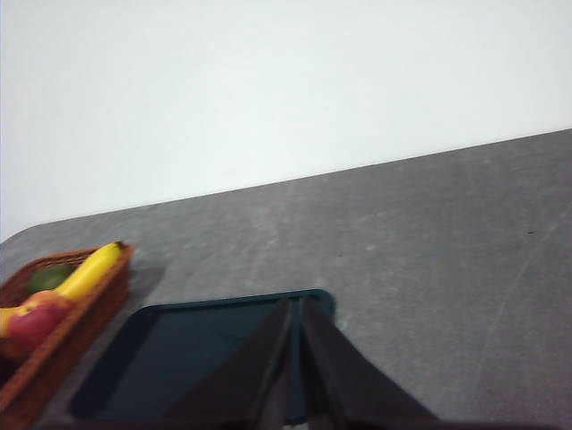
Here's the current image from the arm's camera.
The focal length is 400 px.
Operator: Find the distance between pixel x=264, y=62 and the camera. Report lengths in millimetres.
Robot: 692 millimeters
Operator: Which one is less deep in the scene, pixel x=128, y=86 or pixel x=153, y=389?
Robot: pixel x=153, y=389
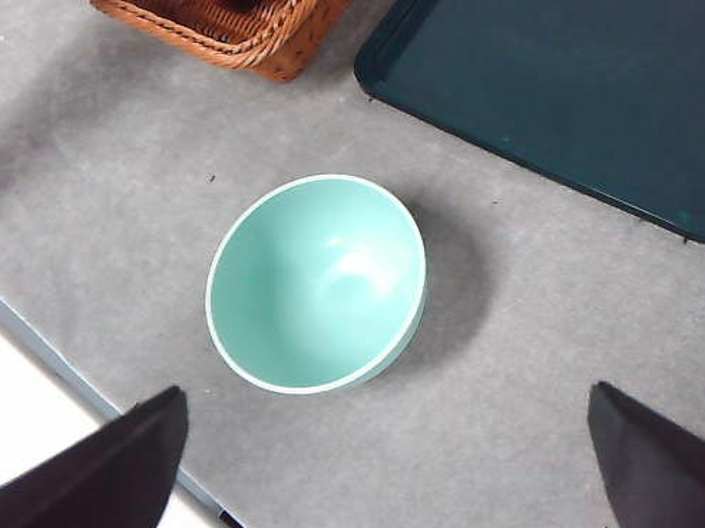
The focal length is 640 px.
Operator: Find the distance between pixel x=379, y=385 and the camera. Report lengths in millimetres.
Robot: 359 millimeters
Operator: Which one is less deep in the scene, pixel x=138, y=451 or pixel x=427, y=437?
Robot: pixel x=138, y=451
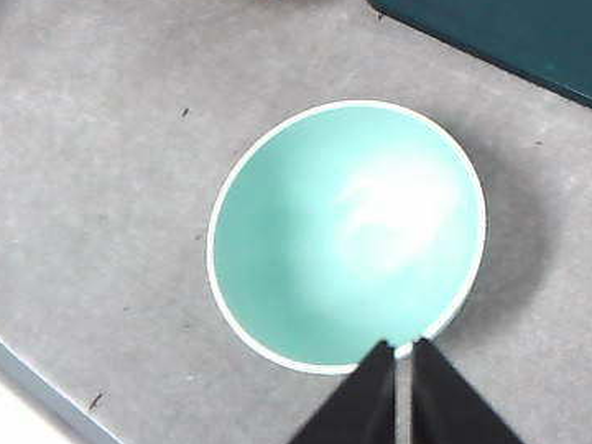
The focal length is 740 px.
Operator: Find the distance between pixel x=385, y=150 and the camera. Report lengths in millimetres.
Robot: 342 millimeters
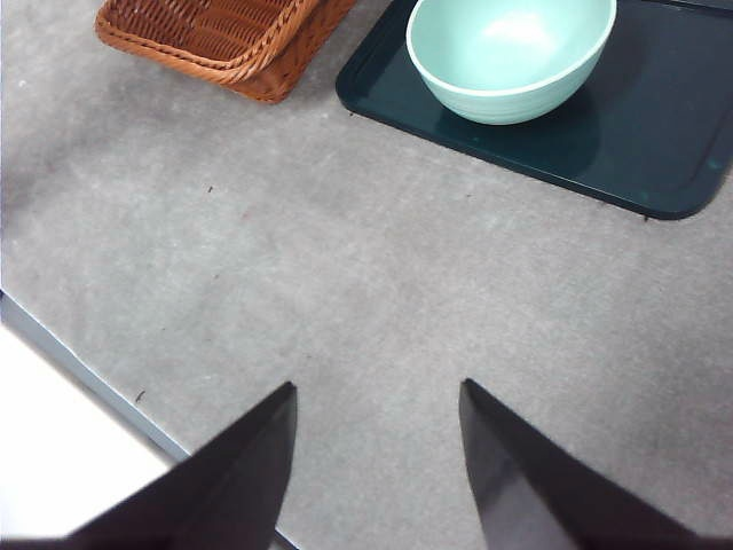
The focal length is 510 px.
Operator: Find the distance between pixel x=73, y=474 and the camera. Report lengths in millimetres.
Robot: 326 millimeters
